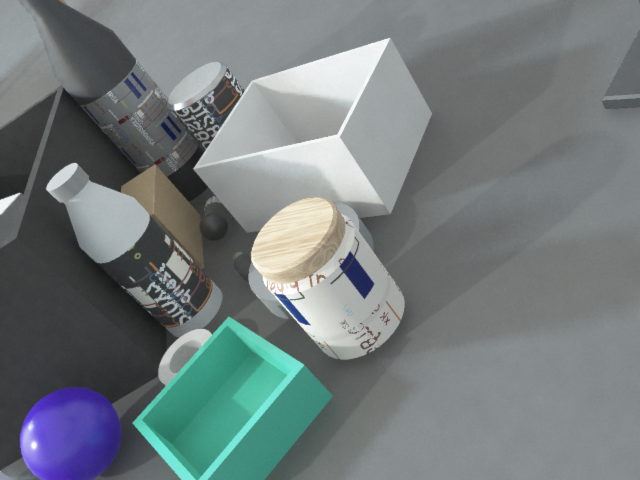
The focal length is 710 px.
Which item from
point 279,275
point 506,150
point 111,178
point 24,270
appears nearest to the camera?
point 279,275

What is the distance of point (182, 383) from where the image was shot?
51.9cm

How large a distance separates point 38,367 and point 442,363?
32.9 cm

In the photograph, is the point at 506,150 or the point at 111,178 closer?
the point at 506,150

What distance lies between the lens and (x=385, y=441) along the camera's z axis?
0.429 m

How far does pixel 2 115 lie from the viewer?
1597 mm

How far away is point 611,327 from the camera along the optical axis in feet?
1.314

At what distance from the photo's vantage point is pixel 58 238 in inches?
21.83

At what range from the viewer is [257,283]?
1.873 ft

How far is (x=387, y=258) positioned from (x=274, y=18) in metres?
0.643

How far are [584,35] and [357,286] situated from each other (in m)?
0.333

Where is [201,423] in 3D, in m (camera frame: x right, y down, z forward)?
(-0.088, 0.136, 0.523)

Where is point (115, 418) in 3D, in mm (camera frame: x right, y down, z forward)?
(-155, 136, 537)

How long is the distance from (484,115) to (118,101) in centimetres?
36.4

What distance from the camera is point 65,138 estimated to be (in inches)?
26.37

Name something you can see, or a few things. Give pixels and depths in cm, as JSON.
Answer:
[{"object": "jar", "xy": [328, 278], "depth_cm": 43.8}, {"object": "ball", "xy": [70, 435], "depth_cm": 50.5}]

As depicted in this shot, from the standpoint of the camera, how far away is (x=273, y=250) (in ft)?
1.481

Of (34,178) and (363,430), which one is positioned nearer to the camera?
(363,430)
